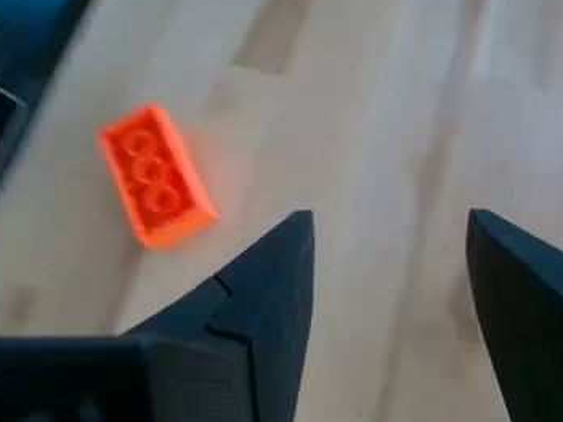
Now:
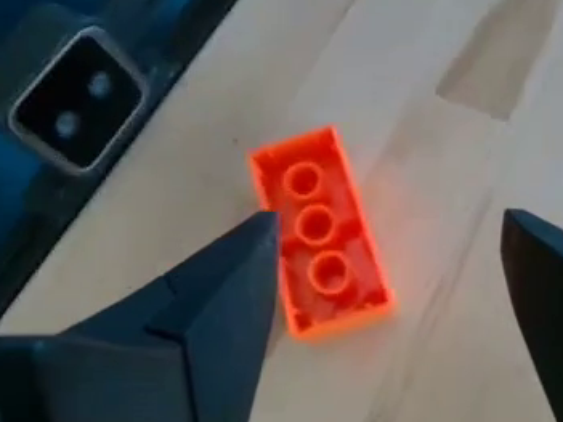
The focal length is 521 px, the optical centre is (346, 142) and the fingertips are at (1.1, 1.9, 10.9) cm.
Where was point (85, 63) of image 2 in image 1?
out of view
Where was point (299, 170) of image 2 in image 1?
[133, 137]
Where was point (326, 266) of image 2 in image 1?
[160, 196]
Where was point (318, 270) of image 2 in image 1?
[155, 199]
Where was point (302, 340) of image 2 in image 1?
[153, 248]
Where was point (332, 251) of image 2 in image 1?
[163, 185]
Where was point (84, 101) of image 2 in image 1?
out of view
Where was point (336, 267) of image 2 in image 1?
[167, 195]
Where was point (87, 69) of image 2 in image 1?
out of view
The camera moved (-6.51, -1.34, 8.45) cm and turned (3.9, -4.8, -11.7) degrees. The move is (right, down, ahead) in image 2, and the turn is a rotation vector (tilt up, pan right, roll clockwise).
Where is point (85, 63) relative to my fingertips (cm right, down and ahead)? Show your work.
Same point in image 1: out of view, so can't triangulate
Depth ≈ 17.9 cm
Right of the camera = (x − centre x) × depth ÷ focal length = (85 − 346) × 17.9 ÷ 521 = -9.0 cm
Down from the camera = (y − centre y) × depth ÷ focal length = (63 − 142) × 17.9 ÷ 521 = -2.7 cm
From the fingertips = (right, down, depth) − fingertips = (-9.0, -2.7, 17.9) − (1.1, 1.9, 10.9) = (-10.1, -4.6, 7.0) cm
Between the fingers? no
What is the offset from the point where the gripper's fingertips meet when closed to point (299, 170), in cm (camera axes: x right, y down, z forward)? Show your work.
Same point in image 1: (133, 137)
Lens distortion: small
Without the rotation = (133, 137) rotated by (-3.9, 4.8, 11.7) degrees = (184, 134)
Shift in x = 184 − 299 = -115 px
Pixels from centre = 184 − 346 = -162 px
Depth = (focal length × move right − pixels from centre × move ahead) ÷ shift = (521 × (-6.51) − (-162) × 8.45) ÷ (-115) = (-3391.71 − (-1368.9)) ÷ (-115) = -2022.81 ÷ (-115) = 17.6 cm
Right of the camera = (x − centre x) × depth ÷ focal length = (299 − 346) × 17.6 ÷ 521 = -1.6 cm
Down from the camera = (y − centre y) × depth ÷ focal length = (170 − 142) × 17.6 ÷ 521 = 0.9 cm
From the fingertips = (right, down, depth) − fingertips = (-1.6, 0.9, 17.6) − (1.1, 1.9, 10.9) = (-2.7, -1.0, 6.7) cm
Between the fingers? no
